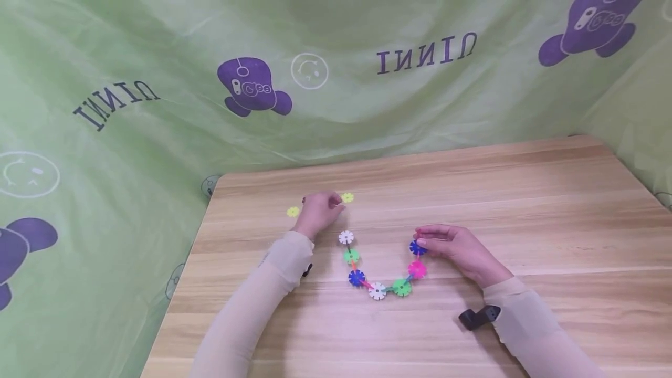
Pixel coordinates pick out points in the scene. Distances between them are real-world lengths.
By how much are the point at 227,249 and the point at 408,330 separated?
0.436 m

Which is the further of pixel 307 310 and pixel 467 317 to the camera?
pixel 307 310

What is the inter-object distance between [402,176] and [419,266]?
266 mm

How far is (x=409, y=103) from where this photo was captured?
0.545 metres

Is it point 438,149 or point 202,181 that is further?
point 202,181

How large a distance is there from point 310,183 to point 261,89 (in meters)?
0.291

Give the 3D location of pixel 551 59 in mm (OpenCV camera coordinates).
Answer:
(412, -275, 468)

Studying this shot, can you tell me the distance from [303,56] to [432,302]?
55.4 cm

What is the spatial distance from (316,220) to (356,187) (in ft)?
0.698

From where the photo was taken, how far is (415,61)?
462mm

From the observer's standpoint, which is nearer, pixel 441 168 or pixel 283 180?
pixel 441 168

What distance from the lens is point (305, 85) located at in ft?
1.623

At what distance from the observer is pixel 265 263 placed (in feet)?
1.327

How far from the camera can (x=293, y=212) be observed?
0.626 meters

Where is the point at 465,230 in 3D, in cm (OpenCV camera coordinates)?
(22.3, 8.0, 42.5)

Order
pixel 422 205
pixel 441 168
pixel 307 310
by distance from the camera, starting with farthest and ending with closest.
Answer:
1. pixel 441 168
2. pixel 422 205
3. pixel 307 310

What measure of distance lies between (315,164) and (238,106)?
26.6cm

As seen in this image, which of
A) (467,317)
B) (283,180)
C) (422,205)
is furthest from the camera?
(283,180)

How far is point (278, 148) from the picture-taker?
0.643 metres

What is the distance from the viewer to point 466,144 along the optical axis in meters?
0.643

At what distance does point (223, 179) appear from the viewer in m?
0.732

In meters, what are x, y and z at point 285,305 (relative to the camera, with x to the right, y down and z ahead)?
(-0.101, 0.254, 0.482)

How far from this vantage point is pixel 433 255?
1.523 feet
